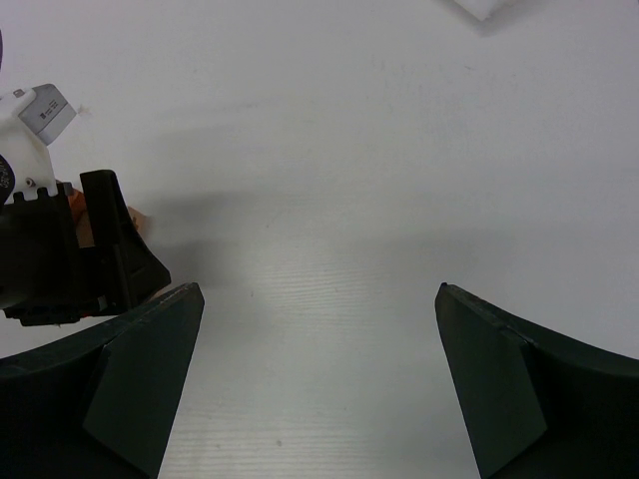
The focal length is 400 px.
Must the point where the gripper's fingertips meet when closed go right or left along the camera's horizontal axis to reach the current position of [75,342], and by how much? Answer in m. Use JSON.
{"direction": "left", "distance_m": 0.055}

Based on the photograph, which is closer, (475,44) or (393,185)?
(393,185)

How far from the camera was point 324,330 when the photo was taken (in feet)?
1.162

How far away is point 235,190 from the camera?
40.3 centimetres

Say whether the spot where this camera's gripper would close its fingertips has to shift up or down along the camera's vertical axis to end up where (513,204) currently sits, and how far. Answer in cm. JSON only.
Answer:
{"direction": "up", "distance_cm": 5.2}

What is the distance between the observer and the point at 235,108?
0.429 m

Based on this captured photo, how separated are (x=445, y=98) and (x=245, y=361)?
12.84 inches

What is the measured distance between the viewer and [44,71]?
0.478 meters

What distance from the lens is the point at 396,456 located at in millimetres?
320

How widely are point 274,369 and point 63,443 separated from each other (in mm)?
290

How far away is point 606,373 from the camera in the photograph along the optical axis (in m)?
0.062

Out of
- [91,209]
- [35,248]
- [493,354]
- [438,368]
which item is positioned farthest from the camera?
[438,368]

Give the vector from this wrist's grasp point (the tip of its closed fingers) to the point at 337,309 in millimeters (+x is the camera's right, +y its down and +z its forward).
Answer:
(20, 44, 209)

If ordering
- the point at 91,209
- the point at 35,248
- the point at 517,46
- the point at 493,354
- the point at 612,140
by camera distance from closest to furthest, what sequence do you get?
the point at 493,354 < the point at 35,248 < the point at 91,209 < the point at 612,140 < the point at 517,46

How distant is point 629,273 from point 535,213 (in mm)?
90

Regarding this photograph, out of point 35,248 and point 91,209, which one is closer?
point 35,248

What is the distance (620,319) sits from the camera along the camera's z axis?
1.070ft

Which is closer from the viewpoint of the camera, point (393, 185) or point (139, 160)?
point (393, 185)

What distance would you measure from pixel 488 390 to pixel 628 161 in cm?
37.3

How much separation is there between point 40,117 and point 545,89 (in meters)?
0.436

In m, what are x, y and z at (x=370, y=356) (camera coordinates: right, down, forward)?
(0.048, 0.104, 0.343)

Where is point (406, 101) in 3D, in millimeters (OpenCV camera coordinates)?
(94, -142, 406)

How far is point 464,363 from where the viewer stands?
12.0 centimetres

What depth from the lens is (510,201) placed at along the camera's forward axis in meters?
0.365

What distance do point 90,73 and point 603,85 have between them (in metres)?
0.564

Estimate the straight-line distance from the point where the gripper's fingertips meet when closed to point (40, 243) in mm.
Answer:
193

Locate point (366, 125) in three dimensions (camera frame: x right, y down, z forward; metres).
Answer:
(0.052, -0.116, 0.404)
